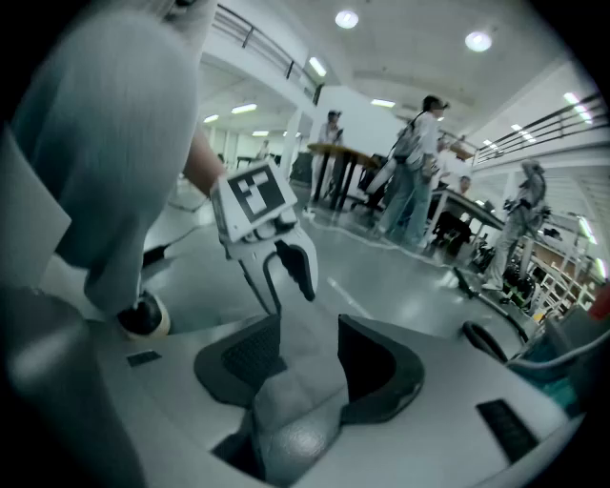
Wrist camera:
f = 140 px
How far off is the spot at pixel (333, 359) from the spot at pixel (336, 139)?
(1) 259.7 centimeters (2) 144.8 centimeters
(1) 259.7 centimeters
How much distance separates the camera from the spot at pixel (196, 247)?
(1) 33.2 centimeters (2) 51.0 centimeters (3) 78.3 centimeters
(2) 51.0 centimeters
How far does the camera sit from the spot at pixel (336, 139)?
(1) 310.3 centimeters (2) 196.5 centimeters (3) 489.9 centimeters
(2) 196.5 centimeters
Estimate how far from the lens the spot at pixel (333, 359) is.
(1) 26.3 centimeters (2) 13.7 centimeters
(1) 26.3 centimeters
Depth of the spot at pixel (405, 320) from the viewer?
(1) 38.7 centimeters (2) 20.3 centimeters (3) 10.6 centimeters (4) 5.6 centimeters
(1) 38.7 centimeters
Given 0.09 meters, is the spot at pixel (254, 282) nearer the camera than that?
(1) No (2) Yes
(1) No
